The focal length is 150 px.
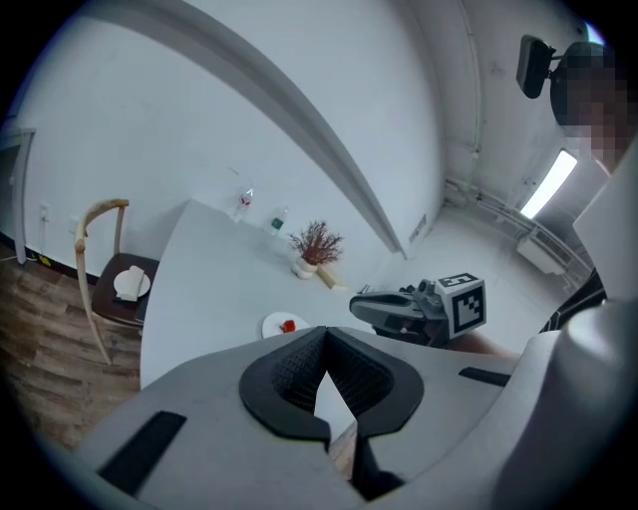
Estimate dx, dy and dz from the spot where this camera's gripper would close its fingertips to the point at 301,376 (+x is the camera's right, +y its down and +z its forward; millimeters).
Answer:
(-20, 18, -36)

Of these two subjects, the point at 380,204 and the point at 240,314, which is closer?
the point at 240,314

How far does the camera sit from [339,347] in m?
0.094

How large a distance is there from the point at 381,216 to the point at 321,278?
121.9 cm

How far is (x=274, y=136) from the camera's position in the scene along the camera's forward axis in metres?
0.684

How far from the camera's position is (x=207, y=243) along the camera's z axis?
0.423m

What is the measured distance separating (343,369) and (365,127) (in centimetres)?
119.0

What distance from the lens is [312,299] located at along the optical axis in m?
0.558

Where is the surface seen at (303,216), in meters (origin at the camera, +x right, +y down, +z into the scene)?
(-0.138, -0.283, 1.106)

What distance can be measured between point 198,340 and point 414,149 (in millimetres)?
1939

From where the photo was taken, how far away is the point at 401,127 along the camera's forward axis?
961mm

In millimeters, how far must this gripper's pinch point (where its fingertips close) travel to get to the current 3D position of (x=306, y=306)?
404

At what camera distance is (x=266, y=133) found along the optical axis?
651 mm

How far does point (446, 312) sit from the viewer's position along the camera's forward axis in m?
0.156

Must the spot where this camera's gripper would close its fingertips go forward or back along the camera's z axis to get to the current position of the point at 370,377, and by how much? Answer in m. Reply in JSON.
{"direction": "back", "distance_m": 0.046}

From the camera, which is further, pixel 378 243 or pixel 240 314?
pixel 378 243

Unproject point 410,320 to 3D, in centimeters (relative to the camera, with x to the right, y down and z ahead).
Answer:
(11.9, 8.9, 17.7)

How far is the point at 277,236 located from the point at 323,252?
52.7 centimetres

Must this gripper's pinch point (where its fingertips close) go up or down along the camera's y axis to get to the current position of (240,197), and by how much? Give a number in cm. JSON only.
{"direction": "up", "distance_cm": 36.1}

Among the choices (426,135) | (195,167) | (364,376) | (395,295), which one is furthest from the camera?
(426,135)

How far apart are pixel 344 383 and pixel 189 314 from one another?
0.915 ft

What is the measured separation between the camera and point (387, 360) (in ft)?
0.206

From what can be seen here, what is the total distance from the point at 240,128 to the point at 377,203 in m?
1.244

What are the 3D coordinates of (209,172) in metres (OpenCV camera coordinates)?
(-0.563, -0.410, 0.599)

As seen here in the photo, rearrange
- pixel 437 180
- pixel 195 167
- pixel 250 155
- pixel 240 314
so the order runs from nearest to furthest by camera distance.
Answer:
pixel 240 314 < pixel 195 167 < pixel 250 155 < pixel 437 180

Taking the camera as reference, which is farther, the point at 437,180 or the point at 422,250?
the point at 422,250

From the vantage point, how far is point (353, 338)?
0.314 feet
